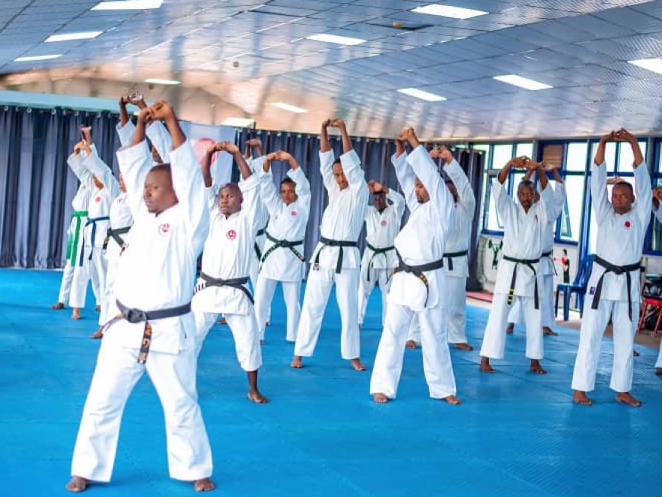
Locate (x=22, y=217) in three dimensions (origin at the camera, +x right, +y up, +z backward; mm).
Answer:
(-4306, 429, -12487)

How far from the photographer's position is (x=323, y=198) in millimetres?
14255

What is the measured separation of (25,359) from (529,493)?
3.74 meters

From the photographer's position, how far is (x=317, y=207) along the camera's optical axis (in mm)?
14254

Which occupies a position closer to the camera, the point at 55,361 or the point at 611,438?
the point at 611,438

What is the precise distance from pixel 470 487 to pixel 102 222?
5270 mm

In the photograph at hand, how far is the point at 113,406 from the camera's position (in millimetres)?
3507

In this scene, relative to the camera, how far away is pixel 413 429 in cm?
513

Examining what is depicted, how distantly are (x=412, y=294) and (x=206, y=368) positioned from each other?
66.7 inches

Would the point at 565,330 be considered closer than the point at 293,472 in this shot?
No

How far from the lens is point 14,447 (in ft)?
13.5

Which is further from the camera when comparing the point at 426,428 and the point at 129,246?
the point at 426,428

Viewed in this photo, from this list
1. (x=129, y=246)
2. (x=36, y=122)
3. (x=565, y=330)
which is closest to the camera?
(x=129, y=246)

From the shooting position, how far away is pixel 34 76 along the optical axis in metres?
12.9

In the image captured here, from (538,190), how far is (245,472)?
5.30 meters

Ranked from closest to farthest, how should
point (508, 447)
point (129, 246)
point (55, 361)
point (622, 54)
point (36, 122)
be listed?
point (129, 246), point (508, 447), point (55, 361), point (622, 54), point (36, 122)

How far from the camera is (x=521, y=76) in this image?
9742 mm

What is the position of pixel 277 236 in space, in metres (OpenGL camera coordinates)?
(-0.43, 0.10, -7.29)

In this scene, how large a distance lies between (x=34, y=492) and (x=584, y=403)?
3931mm

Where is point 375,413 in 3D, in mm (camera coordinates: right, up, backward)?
(269, -996, -5447)

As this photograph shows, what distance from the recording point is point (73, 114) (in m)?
12.5

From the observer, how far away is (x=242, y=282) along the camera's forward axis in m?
5.32

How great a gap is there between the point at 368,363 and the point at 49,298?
405 cm
